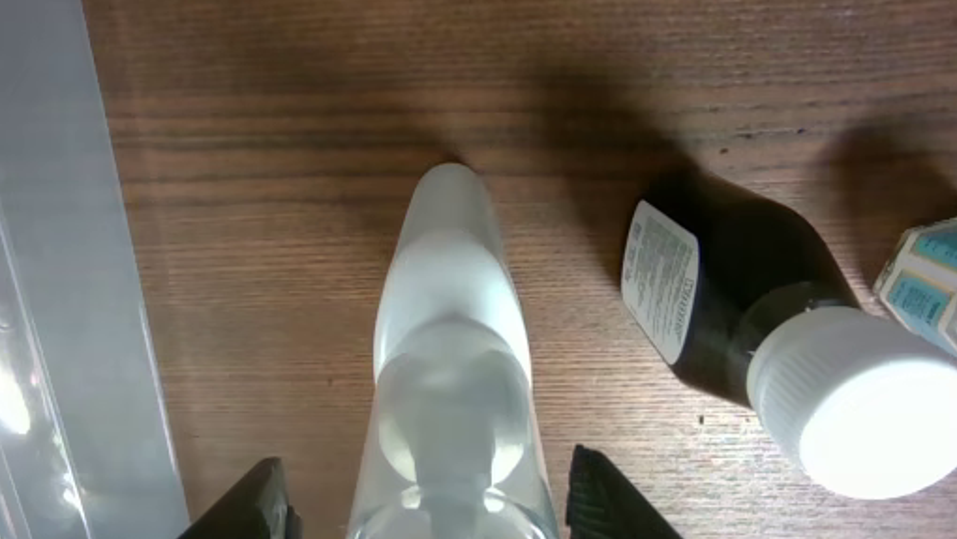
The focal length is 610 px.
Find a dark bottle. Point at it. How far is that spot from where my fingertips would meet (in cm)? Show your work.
Where the fingertips would meet: pixel (402, 492), depth ≈ 9.5 cm
Dark bottle: pixel (766, 337), depth ≈ 12.0 cm
Ahead = object depth − fingertip depth = 12.0 − 9.5 = 2.5 cm
Right of the fingertips ≈ 7.2 cm
Down from the fingertips ≈ -2.1 cm
Total distance = √(ahead² + right² + down²) = √(2.5² + 7.2² + (-2.1)²) = 7.9 cm
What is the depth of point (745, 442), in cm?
23.1
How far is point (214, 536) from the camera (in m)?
0.068
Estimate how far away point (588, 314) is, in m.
0.218
